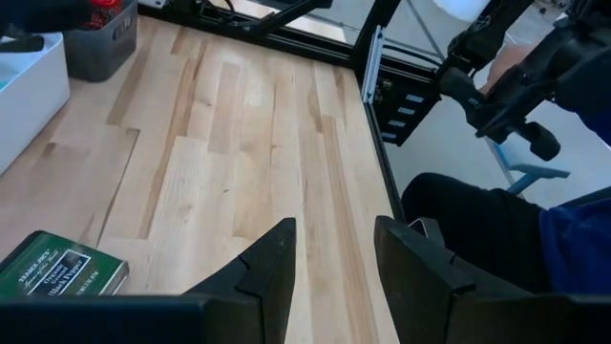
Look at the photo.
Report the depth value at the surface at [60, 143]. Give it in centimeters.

About 35.8 cm

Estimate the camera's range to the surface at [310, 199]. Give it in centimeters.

About 42.8 cm

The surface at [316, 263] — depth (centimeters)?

About 37.2 cm

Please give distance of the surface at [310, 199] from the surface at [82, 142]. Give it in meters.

About 0.290 m

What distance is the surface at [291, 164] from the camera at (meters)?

About 0.455 m

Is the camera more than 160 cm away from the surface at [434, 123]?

Yes

